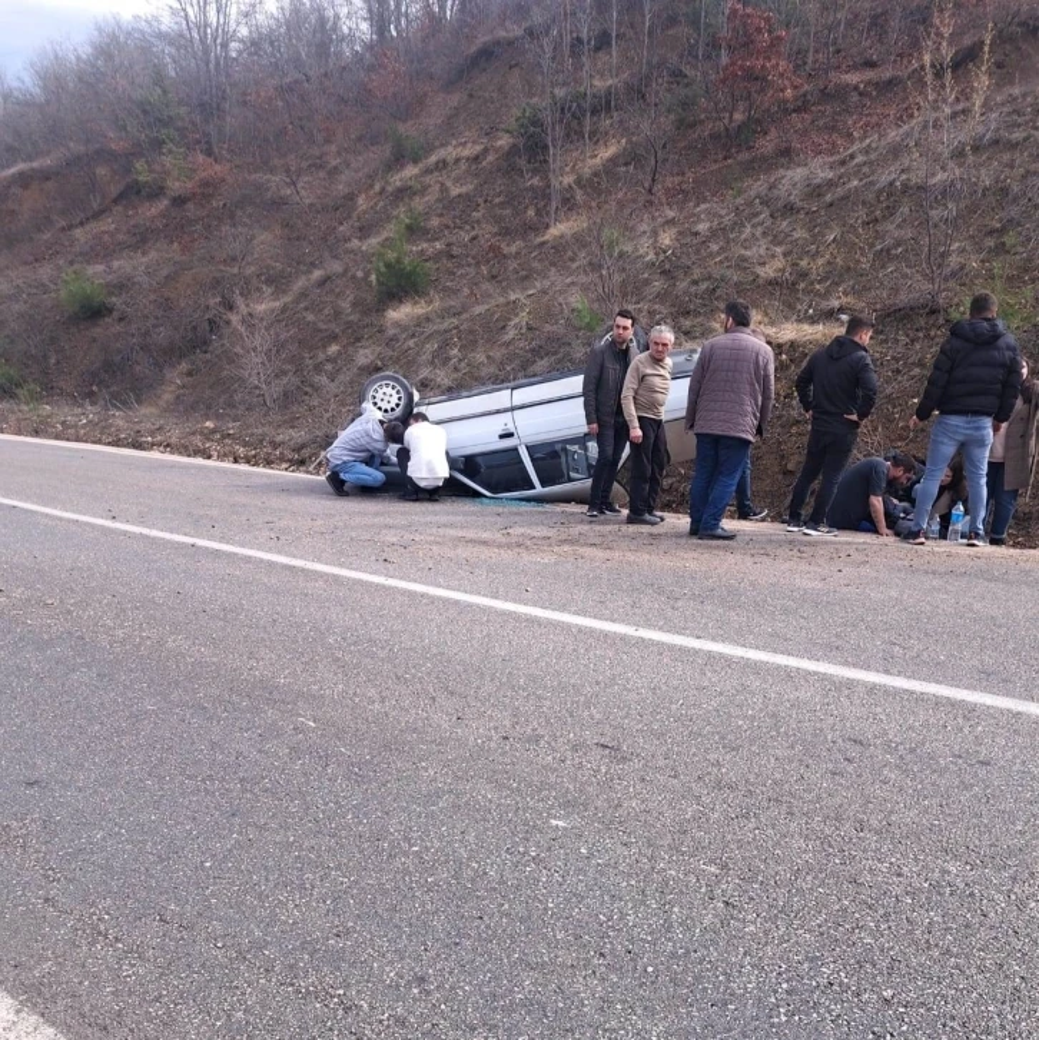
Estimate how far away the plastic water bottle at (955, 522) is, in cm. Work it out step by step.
Edges: (959, 501), (955, 542)
Actual size ≈ 36.2 cm
Size in the image = √((959 - 955)² + (542 - 501)²) = 41 px
Focal length ≈ 960 px
Depth = focal length × actual size / size in the image = 960 × 36.2 / 41 = 847.6 cm
